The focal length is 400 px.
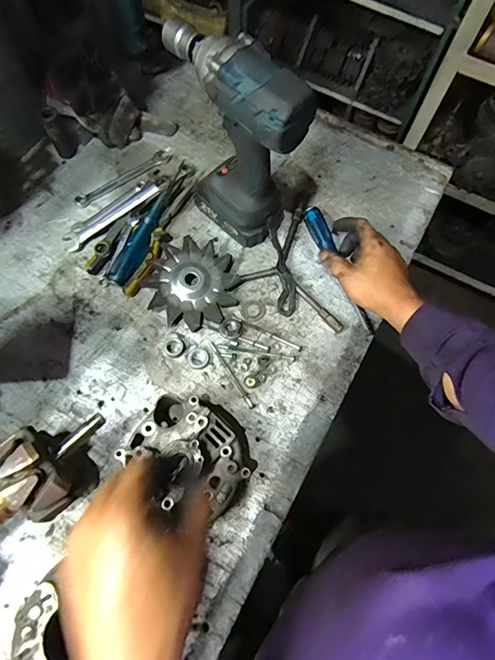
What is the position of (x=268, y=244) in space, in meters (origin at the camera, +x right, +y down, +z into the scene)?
(0.029, -0.121, 0.571)

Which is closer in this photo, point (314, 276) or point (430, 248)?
point (314, 276)

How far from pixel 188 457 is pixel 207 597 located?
0.157m

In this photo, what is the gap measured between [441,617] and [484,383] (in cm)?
22.7

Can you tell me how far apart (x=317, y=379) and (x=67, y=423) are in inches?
12.16

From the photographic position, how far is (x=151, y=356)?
0.512 meters

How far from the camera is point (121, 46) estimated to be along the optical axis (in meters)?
0.633

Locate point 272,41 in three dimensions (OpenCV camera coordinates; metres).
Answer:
(0.079, -0.927, 1.294)

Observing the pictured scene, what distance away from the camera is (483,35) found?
2.746ft

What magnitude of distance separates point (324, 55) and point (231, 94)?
116.3 centimetres

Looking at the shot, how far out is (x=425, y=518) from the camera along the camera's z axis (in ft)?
3.978

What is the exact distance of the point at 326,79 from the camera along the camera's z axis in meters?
1.332

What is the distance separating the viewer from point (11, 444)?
0.391 metres

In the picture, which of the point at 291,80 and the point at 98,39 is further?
the point at 98,39

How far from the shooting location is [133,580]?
0.732 feet

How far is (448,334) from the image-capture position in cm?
43.4

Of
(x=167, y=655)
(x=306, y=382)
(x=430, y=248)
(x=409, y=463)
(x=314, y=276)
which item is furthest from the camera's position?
(x=430, y=248)

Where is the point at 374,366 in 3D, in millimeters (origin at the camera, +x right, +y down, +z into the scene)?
(399, 115, 1260)

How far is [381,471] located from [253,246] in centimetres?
100.3

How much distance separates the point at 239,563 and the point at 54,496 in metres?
0.205

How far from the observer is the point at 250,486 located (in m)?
0.465

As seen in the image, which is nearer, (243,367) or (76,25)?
(243,367)

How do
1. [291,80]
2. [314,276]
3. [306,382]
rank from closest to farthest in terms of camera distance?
[291,80] → [306,382] → [314,276]
